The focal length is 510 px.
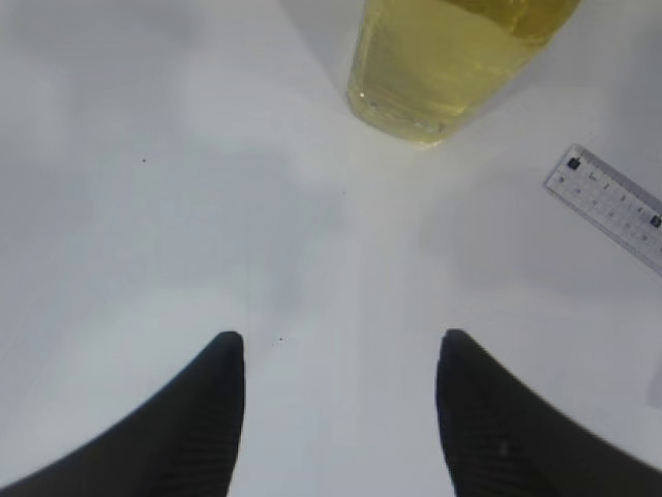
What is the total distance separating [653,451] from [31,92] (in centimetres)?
36.6

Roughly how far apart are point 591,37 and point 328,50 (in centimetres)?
14.0

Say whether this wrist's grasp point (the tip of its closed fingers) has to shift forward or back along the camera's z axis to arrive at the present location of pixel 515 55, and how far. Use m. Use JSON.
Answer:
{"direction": "forward", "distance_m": 0.036}

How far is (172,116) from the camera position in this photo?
0.870 feet

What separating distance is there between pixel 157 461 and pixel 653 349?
27.1cm

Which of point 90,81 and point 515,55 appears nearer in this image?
point 515,55

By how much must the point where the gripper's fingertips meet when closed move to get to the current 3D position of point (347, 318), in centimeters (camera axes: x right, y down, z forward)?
(0.6, 1.2, 14.0)

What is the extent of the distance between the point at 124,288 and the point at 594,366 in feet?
0.793

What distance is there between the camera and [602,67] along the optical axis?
0.272 metres

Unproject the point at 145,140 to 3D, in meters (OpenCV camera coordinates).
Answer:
(-0.096, -0.047, 0.264)

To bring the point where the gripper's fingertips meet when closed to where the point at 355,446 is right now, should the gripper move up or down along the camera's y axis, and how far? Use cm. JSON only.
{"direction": "down", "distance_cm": 7.6}

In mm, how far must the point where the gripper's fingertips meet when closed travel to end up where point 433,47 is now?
106

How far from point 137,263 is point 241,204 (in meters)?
0.061

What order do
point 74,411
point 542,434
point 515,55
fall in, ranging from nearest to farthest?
1. point 542,434
2. point 515,55
3. point 74,411

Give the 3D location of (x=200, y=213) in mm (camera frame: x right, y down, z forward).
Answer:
(-67, -9, 262)

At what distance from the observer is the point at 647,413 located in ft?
0.855

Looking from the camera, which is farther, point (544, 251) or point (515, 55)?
point (544, 251)

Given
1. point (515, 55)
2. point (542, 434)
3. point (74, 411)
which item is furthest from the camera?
point (74, 411)

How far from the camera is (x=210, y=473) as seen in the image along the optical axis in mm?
93

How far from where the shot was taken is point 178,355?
0.258 meters

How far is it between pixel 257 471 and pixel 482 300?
0.142 m

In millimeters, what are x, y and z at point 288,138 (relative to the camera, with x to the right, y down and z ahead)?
(-23, -49, 266)

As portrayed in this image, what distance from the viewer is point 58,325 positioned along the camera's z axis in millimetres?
257

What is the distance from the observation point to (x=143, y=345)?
10.14 inches

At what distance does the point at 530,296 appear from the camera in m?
0.263

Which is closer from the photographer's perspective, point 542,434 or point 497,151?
point 542,434

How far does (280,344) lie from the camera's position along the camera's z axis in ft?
0.849
